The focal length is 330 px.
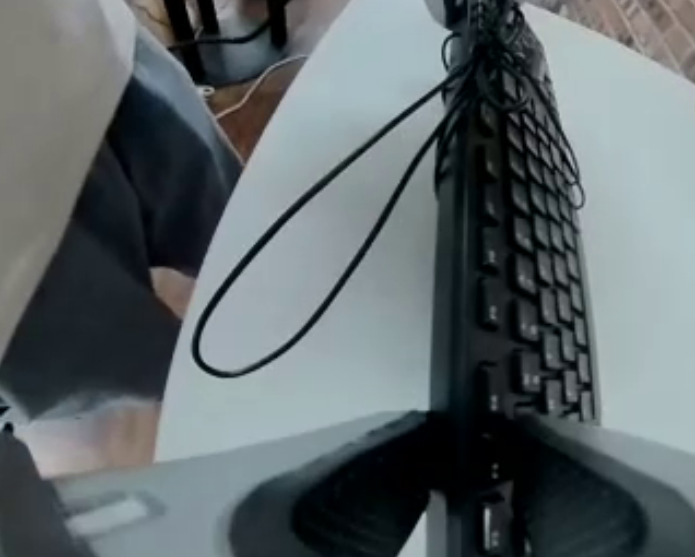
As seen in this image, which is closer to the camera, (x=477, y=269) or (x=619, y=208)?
(x=477, y=269)

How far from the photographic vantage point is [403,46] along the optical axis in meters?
0.26

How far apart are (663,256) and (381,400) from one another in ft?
0.81

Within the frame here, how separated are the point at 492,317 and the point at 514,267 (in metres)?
0.02

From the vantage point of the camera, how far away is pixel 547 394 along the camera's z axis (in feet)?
0.35

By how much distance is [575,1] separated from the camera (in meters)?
0.86

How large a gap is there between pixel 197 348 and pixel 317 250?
0.275 ft

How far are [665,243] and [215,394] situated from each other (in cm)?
34.0

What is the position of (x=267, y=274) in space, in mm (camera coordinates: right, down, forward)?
(-45, -2, 195)

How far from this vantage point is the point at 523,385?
103 millimetres

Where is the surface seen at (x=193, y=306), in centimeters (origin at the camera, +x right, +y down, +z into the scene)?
(-8.6, 1.6, 19.1)

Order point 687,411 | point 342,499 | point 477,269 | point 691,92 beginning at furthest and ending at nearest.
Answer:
point 691,92 > point 687,411 > point 477,269 > point 342,499

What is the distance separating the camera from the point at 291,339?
0.594ft

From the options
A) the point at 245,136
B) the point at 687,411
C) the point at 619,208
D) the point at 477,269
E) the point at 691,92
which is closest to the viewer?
the point at 477,269

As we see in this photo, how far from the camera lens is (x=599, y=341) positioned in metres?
0.17

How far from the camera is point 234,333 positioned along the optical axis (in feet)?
0.61

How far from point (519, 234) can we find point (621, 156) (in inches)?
9.14

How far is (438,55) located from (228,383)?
303 millimetres

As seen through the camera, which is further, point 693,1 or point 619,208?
point 693,1

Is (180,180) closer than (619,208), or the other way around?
(619,208)

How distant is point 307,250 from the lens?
0.650 ft

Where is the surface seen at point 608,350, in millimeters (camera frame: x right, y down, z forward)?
(163, 52, 165)

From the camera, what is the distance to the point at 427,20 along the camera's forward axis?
282mm
